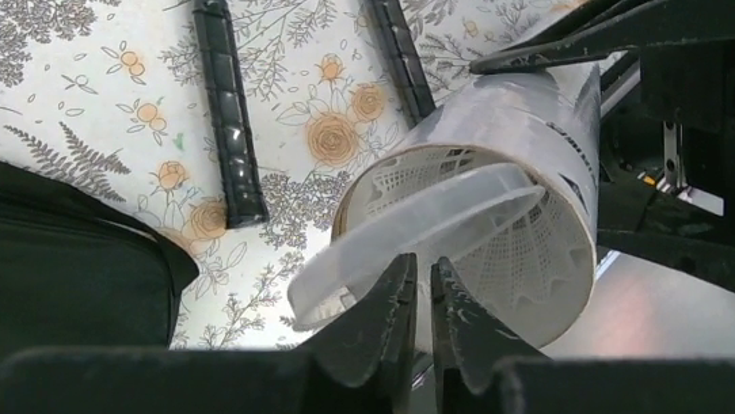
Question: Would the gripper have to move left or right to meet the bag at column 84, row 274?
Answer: Left, I think.

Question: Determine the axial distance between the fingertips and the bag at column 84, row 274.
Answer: 8.9 cm more.

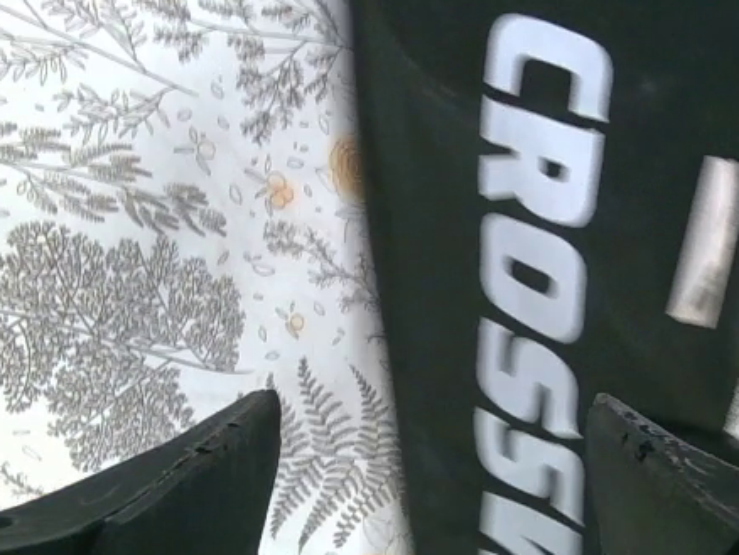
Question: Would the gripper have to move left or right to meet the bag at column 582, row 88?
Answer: Right, I think.

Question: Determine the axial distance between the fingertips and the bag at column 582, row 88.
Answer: 15.0 cm more.

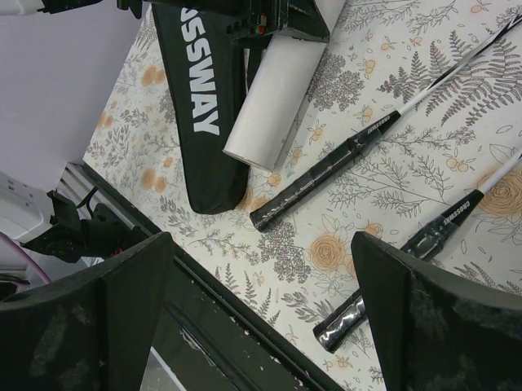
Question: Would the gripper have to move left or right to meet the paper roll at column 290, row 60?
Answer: Right, I think.

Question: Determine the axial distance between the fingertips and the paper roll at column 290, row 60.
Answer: 28.1 cm more.

